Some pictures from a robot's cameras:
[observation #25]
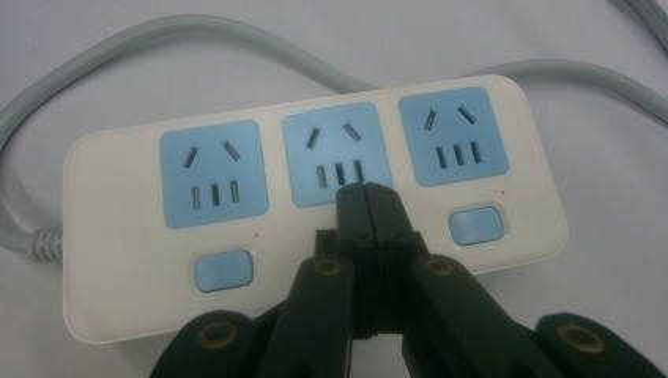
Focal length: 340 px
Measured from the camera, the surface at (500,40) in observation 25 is 16.3 centimeters away.
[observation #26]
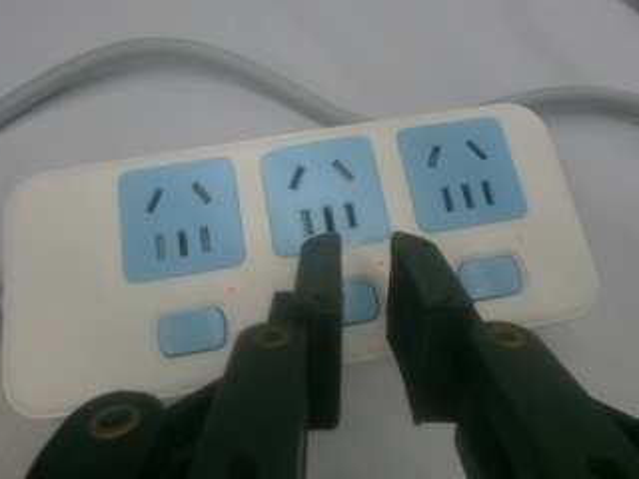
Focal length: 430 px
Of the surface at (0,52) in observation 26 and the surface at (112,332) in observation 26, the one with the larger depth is the surface at (0,52) in observation 26.
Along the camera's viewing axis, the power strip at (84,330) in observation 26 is 11.5 centimeters out.
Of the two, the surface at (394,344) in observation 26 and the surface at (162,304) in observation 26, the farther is the surface at (162,304) in observation 26.
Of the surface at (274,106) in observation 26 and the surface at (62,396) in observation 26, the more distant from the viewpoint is the surface at (274,106) in observation 26.
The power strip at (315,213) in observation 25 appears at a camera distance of 11.1 centimeters.
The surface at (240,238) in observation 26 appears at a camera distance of 12.2 centimeters.
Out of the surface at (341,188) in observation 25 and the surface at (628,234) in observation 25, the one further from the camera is the surface at (628,234) in observation 25.
